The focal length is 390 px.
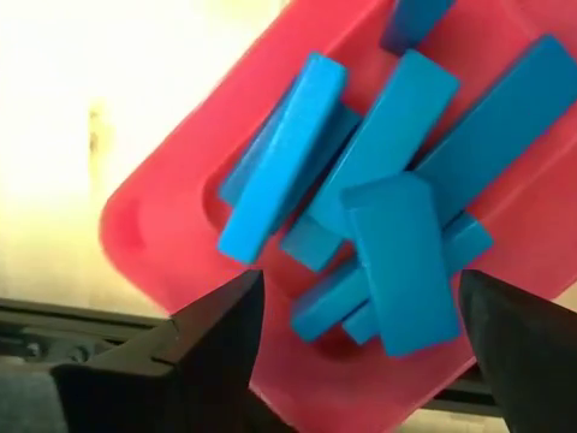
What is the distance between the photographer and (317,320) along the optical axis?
175 mm

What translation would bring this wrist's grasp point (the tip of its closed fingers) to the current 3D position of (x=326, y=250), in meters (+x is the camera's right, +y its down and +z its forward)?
(-0.002, -0.005, 0.065)

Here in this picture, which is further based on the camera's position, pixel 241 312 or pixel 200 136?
pixel 200 136

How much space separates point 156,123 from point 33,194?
7.6 cm

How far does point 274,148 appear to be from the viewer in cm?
13.2

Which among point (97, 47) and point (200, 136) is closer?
point (200, 136)

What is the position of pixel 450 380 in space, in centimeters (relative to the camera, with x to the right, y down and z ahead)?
(5.8, 5.9, 13.4)

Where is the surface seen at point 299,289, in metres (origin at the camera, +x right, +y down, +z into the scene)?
(0.006, 0.037, 0.197)

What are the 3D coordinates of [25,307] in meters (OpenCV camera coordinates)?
(-0.139, 0.048, 0.218)

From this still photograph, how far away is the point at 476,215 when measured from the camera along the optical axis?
0.591 ft

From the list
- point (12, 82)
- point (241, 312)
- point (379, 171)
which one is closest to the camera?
point (241, 312)

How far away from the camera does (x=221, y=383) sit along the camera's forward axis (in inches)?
3.14

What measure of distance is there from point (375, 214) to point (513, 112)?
7.4 centimetres

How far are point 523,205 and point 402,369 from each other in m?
0.092

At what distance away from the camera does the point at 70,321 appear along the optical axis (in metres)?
0.208

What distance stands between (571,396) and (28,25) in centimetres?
23.8

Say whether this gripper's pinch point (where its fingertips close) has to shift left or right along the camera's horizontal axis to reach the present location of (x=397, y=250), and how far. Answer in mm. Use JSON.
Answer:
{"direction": "right", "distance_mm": 21}

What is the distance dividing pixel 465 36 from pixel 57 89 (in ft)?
0.620

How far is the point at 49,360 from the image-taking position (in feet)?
0.679

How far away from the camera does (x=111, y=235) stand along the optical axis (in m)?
0.134

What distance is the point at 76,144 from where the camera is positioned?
0.197 metres

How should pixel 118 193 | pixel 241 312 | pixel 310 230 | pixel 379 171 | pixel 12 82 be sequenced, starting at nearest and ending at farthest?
pixel 241 312
pixel 118 193
pixel 379 171
pixel 310 230
pixel 12 82

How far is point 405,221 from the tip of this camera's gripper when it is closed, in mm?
44

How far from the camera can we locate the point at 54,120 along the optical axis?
196 millimetres

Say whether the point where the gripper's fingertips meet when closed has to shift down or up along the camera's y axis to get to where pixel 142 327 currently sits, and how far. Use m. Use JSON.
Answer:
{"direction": "down", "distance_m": 0.039}

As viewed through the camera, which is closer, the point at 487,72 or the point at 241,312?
the point at 241,312

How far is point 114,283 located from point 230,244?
0.103m
